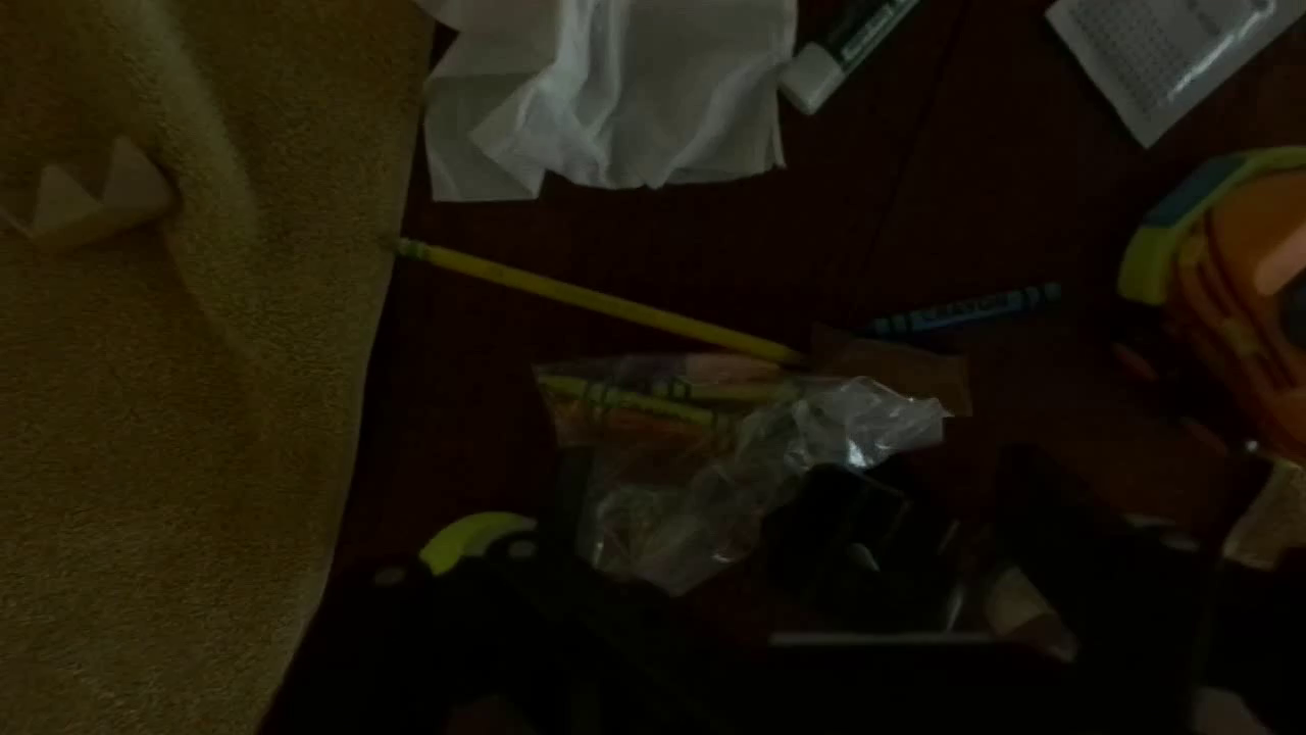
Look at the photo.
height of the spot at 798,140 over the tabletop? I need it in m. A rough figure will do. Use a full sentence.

Measured up from the tabletop, the spot at 798,140 is at 0.00 metres.

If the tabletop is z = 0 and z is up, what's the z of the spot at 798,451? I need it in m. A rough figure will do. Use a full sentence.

Measured up from the tabletop, the spot at 798,451 is at 0.05 metres.

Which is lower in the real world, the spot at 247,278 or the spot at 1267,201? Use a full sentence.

The one that's lower is the spot at 247,278.

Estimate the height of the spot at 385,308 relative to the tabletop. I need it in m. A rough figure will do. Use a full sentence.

The spot at 385,308 is 0.00 metres above the tabletop.

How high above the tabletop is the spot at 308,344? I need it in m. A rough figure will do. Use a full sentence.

Measured up from the tabletop, the spot at 308,344 is at 0.02 metres.

